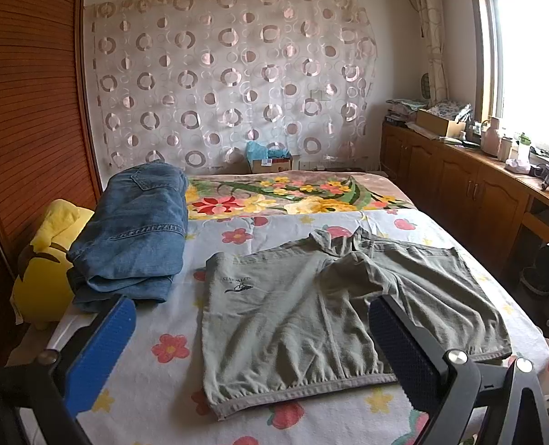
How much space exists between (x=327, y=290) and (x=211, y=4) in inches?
83.68

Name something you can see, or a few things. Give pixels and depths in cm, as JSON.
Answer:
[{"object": "bed", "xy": [164, 411], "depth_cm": 20.7}]

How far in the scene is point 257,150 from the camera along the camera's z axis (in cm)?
205.3

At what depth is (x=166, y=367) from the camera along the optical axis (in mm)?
253

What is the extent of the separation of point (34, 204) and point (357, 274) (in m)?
0.97

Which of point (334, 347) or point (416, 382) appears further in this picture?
point (334, 347)

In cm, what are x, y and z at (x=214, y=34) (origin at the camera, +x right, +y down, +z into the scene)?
(-41.2, -137.4, 167.2)

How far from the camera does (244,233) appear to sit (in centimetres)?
50.7

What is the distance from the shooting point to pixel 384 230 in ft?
1.70

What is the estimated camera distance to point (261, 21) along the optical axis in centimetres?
167.5

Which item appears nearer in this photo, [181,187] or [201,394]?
[201,394]

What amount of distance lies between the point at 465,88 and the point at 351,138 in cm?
106.4

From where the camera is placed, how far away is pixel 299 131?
83.92 inches

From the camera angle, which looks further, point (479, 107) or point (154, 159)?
point (154, 159)

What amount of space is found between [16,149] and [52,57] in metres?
0.43

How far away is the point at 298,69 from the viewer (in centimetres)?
189.3

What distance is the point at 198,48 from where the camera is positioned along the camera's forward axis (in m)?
1.70

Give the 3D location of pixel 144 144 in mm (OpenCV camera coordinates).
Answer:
(-1013, -616, 1974)
